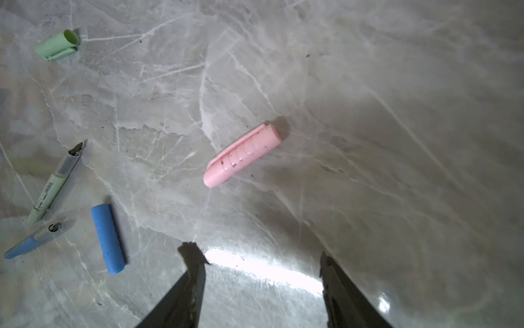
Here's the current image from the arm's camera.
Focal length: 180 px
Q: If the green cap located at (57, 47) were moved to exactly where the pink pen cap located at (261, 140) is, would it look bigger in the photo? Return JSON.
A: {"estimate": "yes"}
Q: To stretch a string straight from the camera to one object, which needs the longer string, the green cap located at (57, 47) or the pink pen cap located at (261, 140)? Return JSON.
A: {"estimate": "the green cap"}
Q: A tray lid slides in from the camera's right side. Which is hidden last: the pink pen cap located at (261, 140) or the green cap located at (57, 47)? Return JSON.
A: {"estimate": "the green cap"}
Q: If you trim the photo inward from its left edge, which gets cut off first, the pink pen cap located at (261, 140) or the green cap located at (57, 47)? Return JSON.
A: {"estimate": "the green cap"}
